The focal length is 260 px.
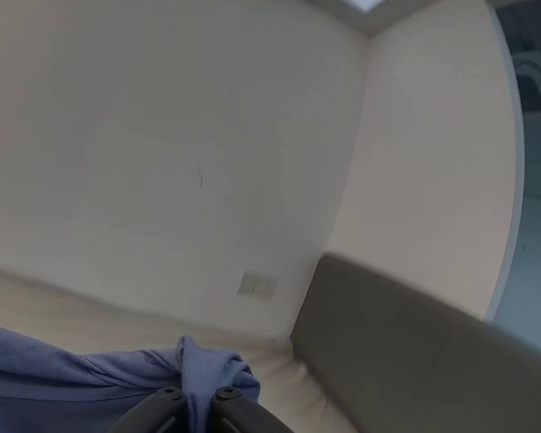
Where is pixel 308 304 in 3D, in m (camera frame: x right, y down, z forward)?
(0.191, 0.404, 1.198)

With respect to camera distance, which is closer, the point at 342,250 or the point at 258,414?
the point at 258,414

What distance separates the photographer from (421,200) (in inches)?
34.83

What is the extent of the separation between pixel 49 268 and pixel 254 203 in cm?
95.9

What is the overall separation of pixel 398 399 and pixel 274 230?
0.831 m

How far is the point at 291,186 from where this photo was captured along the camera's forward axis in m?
1.204

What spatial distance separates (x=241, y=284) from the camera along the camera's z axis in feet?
3.763

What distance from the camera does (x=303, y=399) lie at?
775mm

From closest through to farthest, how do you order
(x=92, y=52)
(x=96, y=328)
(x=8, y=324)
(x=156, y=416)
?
(x=156, y=416) < (x=8, y=324) < (x=96, y=328) < (x=92, y=52)

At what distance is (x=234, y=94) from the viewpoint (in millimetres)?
1085

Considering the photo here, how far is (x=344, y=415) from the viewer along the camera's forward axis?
2.383 ft

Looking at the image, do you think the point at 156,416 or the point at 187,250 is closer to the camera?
the point at 156,416

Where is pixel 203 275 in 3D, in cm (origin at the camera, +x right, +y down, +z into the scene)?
(-28.5, 25.3, 108.0)

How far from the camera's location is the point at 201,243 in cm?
106.8

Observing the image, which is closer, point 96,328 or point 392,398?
point 392,398

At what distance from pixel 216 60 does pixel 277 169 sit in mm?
567

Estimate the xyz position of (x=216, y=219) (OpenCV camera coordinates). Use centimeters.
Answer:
(-22.3, 1.2, 108.7)

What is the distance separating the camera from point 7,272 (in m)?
0.733

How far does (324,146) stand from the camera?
1.257 meters

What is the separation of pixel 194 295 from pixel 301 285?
52.2 cm

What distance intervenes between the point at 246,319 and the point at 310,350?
0.334m

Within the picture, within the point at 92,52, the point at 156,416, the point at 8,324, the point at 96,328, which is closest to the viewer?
the point at 156,416

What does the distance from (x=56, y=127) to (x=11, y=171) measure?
28.5 cm
